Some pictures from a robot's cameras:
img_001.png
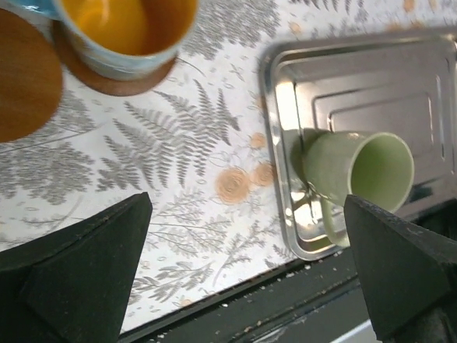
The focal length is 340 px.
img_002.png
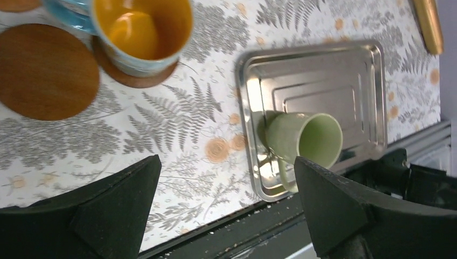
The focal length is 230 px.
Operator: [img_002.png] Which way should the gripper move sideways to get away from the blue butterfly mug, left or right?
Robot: right
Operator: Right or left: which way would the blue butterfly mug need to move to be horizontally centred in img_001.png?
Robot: right
